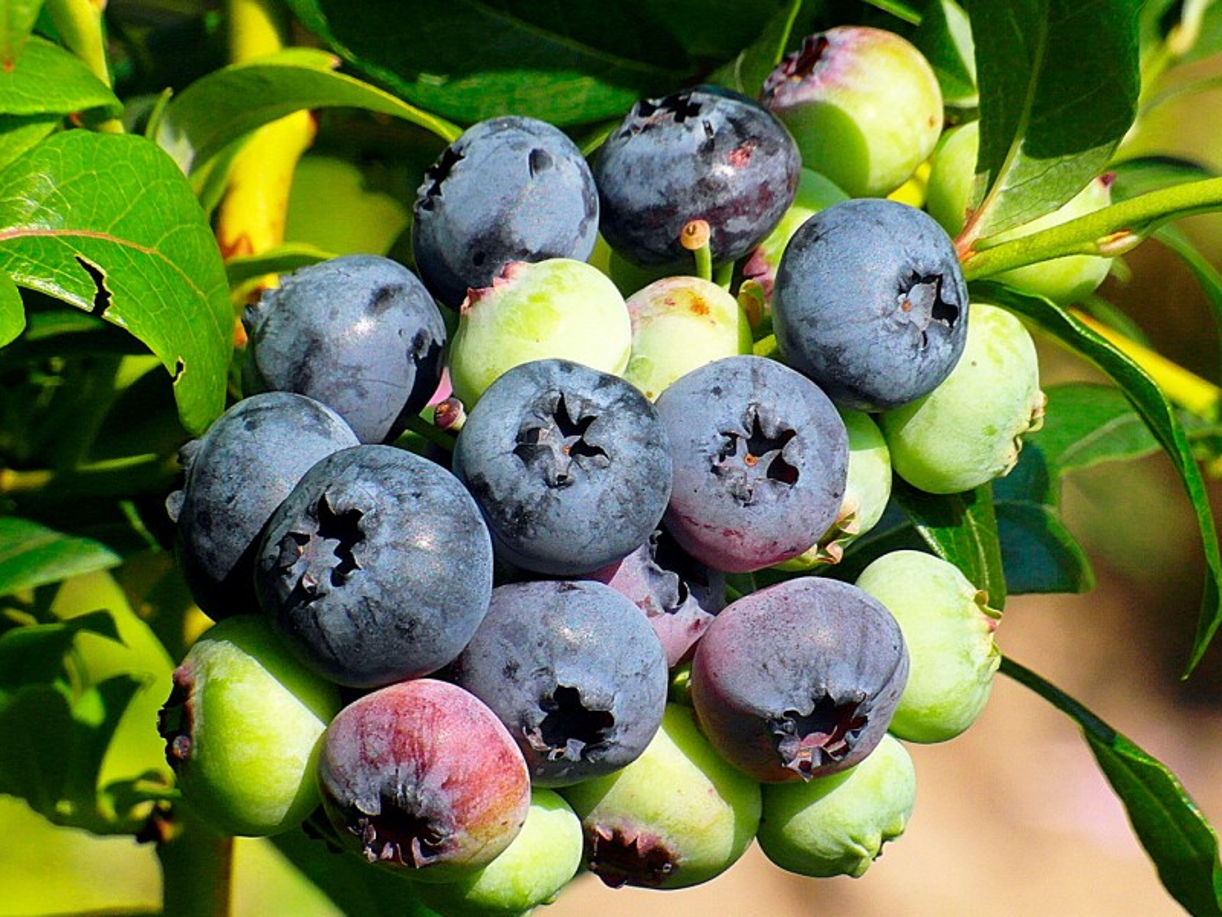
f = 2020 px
1. What's the range from the camera to the star-shaped calyx near (753, 456)?
A: 26.0 cm
B: 13.4 cm
B
2. In this image, is the spot at pixel (396, 60) over 40 cm away from the camera?
A: Yes
B: No
B
3. Do you think the pale green unripe berry near (246, 728) or the green leaf near (268, 103) is closer to the camera?
A: the pale green unripe berry
B: the green leaf
A
4. Could you check if the ripe blue blueberry near (375, 567) is closer to the camera than 10 cm?
A: Yes
B: No
B
5. Say the depth of the spot at pixel (329, 364).
A: 13.8 cm
B: 6.8 cm
A
6. Relative to the spot at pixel (462, 576), how far back does the spot at pixel (733, 130) sit?
A: 2.2 cm
B: 12.0 cm
C: 3.8 cm
D: 6.8 cm
A
7. I'd like to know the distance between the spot at pixel (462, 576) and the ripe blue blueberry near (375, 567). Report lengths in cm.
0.5 cm
